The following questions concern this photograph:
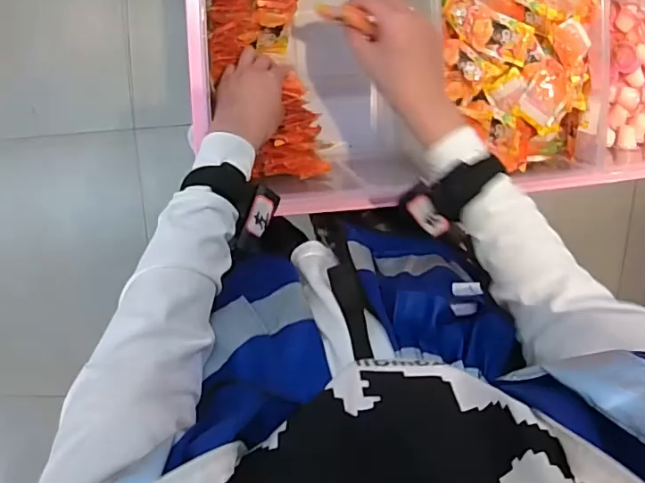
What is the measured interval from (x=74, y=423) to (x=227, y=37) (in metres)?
0.452

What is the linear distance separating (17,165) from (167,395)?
1.176 m

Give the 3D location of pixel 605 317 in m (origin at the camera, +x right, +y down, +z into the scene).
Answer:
(0.213, 0.063, 0.371)

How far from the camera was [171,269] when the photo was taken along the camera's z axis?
1.335 feet

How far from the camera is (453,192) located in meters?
0.455

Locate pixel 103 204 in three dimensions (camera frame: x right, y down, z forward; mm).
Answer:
(-574, -87, 1356)

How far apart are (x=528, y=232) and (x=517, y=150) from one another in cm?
24.4

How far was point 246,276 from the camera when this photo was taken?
1.664ft

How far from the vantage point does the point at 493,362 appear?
439 mm

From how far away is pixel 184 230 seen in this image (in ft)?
1.410

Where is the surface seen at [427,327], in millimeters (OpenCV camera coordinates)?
(86, 72, 440)

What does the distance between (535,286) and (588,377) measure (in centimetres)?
12.8

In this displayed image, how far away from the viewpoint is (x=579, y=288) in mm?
399

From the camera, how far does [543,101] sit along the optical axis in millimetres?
604

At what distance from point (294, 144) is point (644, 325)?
438 mm

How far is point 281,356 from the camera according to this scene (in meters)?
0.414

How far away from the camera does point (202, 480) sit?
211 mm
